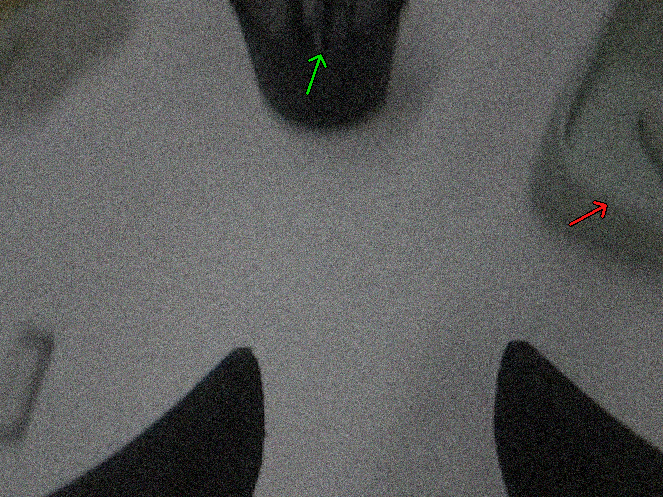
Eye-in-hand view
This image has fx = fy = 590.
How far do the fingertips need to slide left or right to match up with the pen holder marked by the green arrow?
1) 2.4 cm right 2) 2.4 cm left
2
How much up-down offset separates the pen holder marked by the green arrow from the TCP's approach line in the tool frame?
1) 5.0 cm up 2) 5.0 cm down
1
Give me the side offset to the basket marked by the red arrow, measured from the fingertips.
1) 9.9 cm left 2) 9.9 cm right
2
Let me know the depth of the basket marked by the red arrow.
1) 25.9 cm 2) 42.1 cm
1
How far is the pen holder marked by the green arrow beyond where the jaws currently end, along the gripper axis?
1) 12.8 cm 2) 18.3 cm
2
